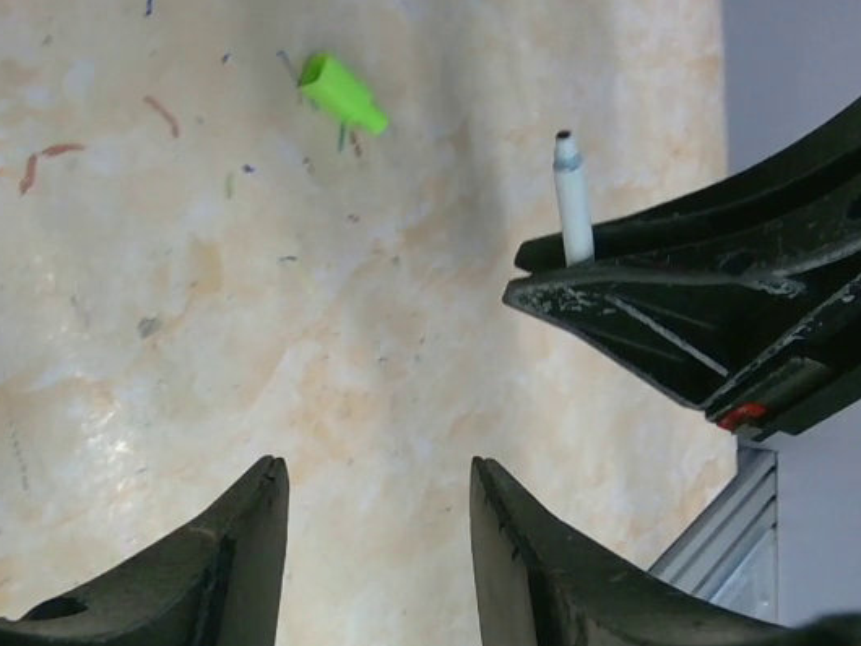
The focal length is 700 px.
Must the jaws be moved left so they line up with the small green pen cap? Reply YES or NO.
YES

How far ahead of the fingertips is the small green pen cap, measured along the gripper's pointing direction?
15.6 centimetres

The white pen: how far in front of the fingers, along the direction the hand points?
9.9 centimetres

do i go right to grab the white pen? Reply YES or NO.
YES

